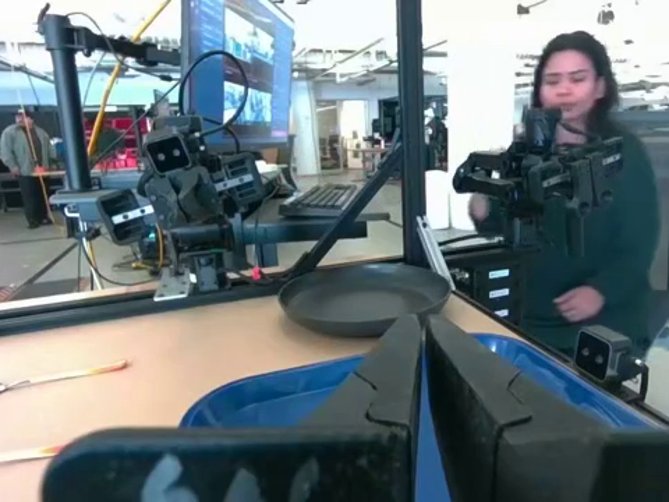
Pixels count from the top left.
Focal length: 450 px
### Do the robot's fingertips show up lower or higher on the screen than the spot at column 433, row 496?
higher

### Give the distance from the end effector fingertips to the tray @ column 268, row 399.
roughly 15.6 in

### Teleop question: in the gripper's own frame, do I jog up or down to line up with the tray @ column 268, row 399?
down

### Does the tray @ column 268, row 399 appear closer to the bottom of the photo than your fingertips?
yes

